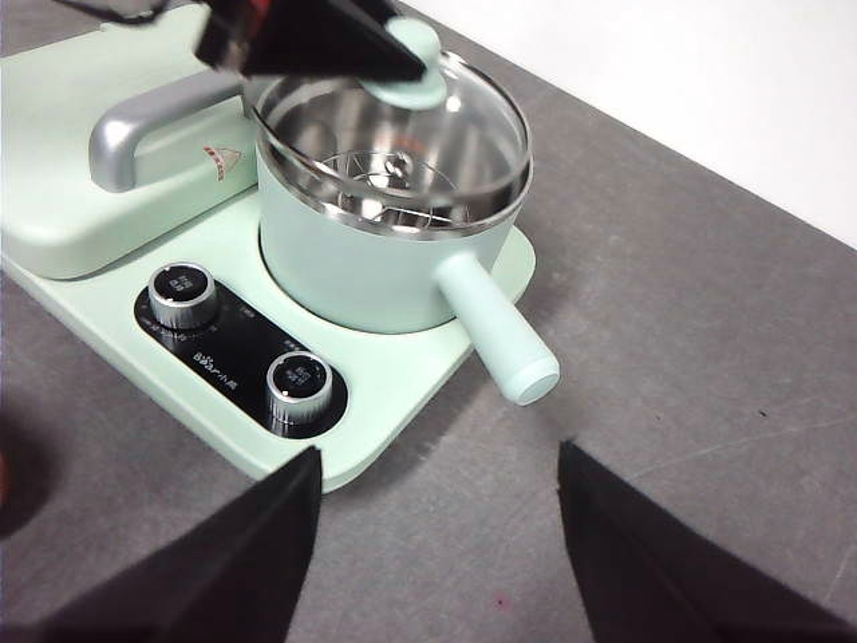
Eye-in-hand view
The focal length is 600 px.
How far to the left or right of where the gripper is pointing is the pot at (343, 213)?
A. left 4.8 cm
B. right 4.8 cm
A.
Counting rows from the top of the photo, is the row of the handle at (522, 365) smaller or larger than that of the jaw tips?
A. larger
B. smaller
B.
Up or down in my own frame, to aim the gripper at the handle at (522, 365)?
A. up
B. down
B.
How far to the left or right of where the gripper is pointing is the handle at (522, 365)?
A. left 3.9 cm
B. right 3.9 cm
B.
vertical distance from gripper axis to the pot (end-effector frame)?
Up 1.3 cm.
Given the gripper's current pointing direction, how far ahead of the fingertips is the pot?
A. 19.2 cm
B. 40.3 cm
A.
